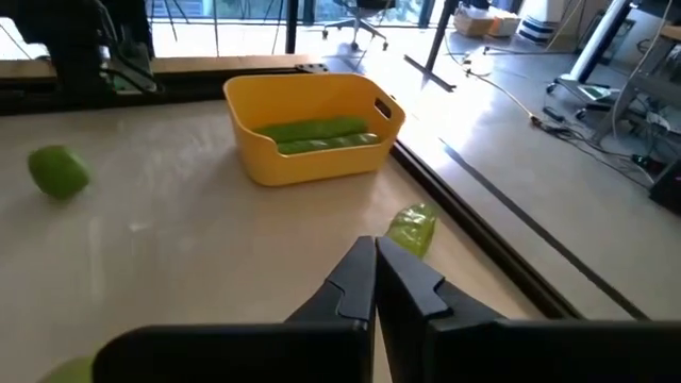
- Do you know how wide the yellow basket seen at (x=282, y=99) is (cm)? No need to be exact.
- 21 cm
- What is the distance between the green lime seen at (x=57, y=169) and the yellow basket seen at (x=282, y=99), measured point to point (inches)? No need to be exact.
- 10 in
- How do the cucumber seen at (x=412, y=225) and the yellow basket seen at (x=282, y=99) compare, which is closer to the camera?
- the cucumber
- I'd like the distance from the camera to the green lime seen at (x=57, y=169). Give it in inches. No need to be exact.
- 13 in
